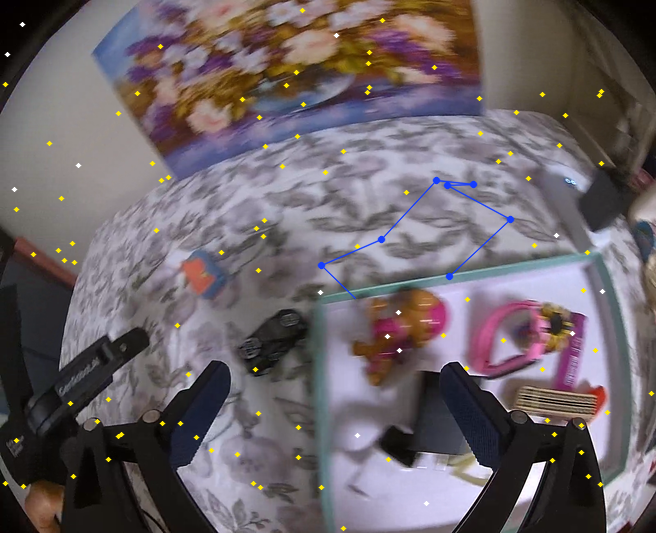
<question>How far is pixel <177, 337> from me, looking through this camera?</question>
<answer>Around 10.6 inches</answer>
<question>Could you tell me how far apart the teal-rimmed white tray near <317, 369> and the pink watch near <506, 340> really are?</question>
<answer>Around 6.3 inches</answer>
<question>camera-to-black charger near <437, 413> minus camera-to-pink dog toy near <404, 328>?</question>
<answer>Around -1.8 inches</answer>
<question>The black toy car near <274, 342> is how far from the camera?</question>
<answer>Around 8.2 inches</answer>
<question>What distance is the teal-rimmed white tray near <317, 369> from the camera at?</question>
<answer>Around 7.3 inches</answer>
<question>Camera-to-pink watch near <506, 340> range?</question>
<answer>Around 6.8 inches</answer>
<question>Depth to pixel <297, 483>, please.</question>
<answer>Around 6.9 inches</answer>
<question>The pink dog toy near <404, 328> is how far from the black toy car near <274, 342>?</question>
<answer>Around 4.3 inches</answer>
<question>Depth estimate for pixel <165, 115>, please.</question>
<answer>Around 11.6 inches</answer>
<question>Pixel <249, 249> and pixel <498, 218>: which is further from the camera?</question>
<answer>Pixel <249, 249></answer>
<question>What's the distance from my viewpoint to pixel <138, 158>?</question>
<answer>Around 15.7 inches</answer>
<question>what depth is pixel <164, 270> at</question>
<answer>Around 12.2 inches</answer>
